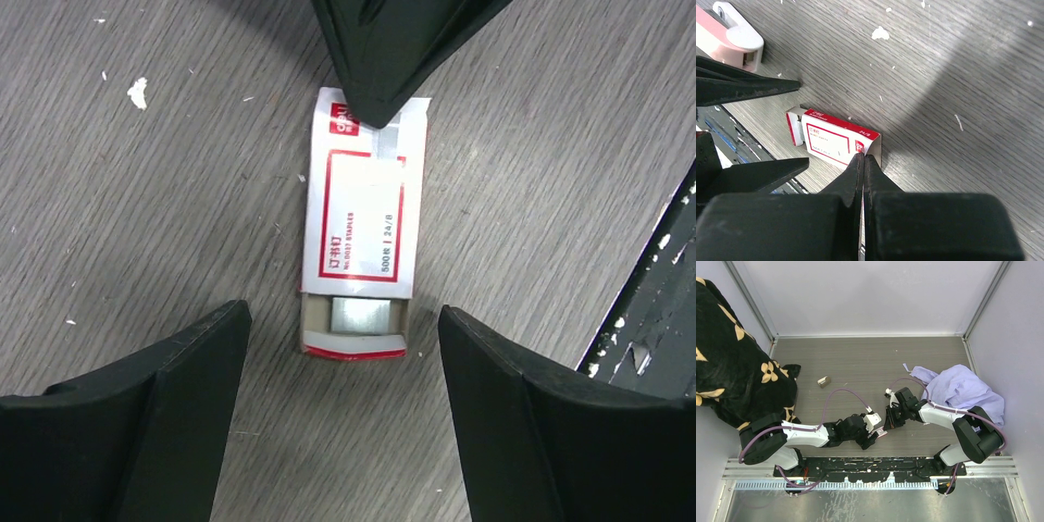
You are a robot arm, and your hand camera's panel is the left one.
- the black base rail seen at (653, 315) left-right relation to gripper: right
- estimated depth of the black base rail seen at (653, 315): 16.6 cm
